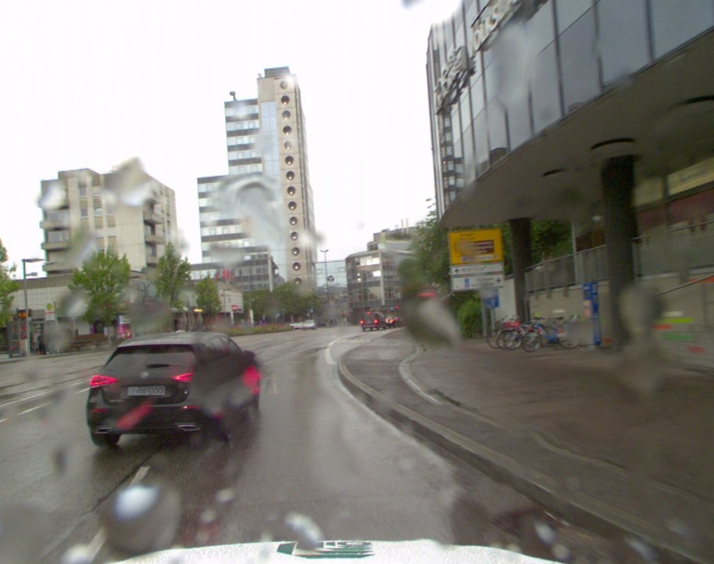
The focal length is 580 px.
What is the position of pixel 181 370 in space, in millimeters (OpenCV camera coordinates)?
(-2037, 1011, 6461)

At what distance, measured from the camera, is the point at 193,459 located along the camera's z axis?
6307 mm

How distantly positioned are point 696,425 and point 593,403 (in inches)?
67.8

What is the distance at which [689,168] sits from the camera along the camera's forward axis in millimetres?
4501

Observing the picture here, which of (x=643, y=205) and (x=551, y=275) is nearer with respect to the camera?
(x=643, y=205)

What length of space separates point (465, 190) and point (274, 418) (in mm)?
11482

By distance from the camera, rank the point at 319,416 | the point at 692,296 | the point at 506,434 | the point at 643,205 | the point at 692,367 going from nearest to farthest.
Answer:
the point at 506,434, the point at 319,416, the point at 692,367, the point at 692,296, the point at 643,205

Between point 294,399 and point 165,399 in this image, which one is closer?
point 165,399

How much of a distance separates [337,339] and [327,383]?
26.0 metres

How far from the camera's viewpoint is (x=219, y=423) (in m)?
6.46

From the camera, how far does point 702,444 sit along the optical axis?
5762 millimetres

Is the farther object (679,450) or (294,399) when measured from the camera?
(294,399)

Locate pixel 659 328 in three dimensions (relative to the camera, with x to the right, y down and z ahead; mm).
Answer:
(7359, 1181, 14786)

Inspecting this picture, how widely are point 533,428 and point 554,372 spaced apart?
5.34 m

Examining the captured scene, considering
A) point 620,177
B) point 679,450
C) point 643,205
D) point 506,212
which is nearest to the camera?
point 679,450

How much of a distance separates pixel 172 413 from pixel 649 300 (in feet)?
41.8

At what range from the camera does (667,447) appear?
5.72 m

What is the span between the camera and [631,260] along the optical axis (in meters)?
15.5

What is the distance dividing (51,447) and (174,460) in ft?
5.58

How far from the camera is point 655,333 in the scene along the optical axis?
14.9 metres

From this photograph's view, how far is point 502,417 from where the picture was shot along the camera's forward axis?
7575mm

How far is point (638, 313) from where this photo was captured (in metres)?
15.4

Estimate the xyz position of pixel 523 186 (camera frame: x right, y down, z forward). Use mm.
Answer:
(4963, -2815, 18345)
